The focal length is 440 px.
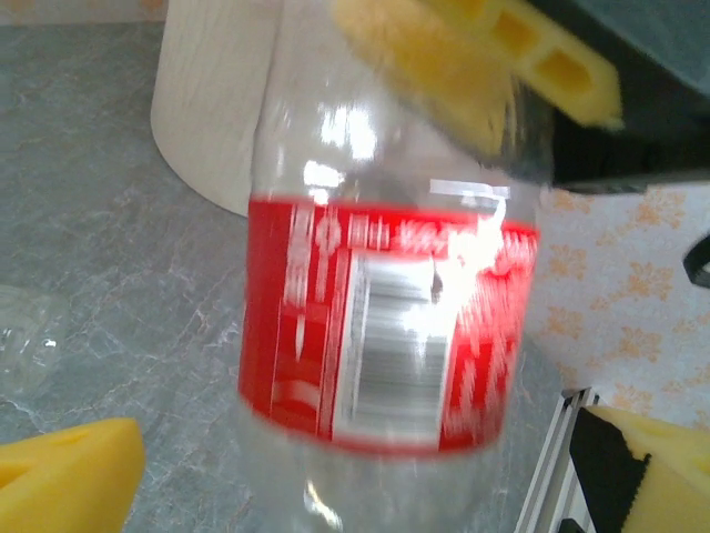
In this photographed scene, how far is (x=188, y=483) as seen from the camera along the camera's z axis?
0.305 metres

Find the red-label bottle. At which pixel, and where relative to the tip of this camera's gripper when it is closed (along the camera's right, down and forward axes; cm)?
(388, 333), offset (0.6, -2.2, -1.2)

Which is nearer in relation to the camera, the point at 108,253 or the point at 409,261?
the point at 409,261

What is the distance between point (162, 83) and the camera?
39.0 cm

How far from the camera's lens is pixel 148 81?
47.7 cm

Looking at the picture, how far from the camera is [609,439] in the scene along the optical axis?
0.079 meters

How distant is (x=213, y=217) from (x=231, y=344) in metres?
0.134

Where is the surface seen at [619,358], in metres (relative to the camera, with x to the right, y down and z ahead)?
(0.369, 0.124, 0.591)

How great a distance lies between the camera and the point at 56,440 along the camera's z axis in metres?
0.081

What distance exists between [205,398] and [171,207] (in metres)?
0.183

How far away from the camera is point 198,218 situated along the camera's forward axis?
1.384 feet

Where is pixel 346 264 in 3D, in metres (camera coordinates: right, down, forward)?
(-0.001, 0.000, 0.081)

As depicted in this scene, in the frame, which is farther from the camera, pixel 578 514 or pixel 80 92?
pixel 578 514

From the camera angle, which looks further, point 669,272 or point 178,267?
point 669,272

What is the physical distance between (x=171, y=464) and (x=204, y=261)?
0.174 metres

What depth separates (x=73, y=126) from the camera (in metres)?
0.400

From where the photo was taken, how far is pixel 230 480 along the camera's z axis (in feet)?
1.052

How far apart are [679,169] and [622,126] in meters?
0.017
